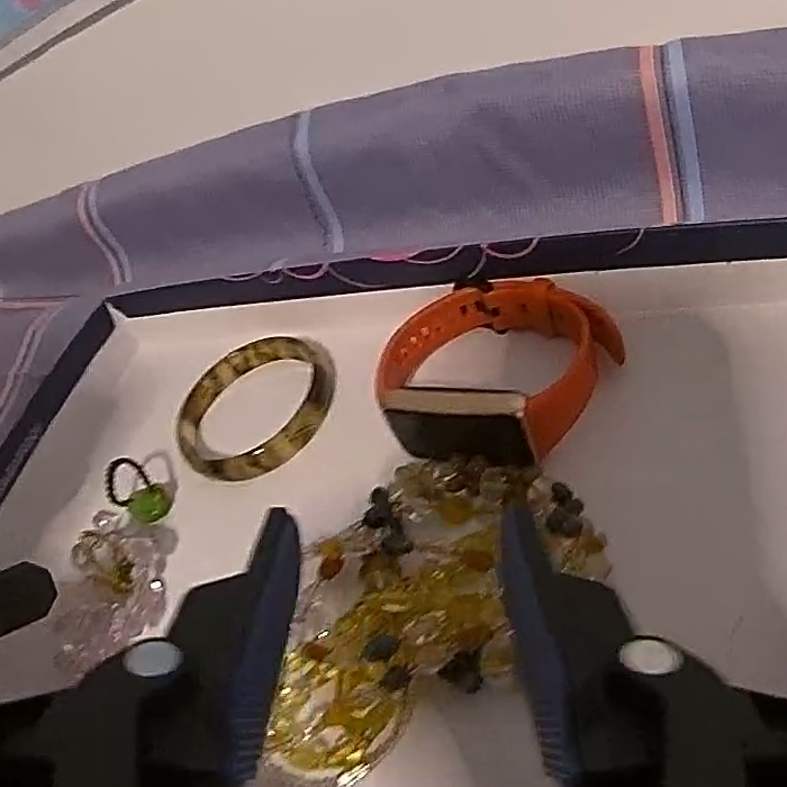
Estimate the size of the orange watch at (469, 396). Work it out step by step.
Physical size ≈ 6.7 cm
Edges: (420, 457), (558, 286)
Size in pixels = sqrt((558 - 420)^2 + (457 - 286)^2) = 220 px
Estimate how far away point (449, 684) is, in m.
0.153
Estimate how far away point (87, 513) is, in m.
0.250
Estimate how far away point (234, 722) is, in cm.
7.0
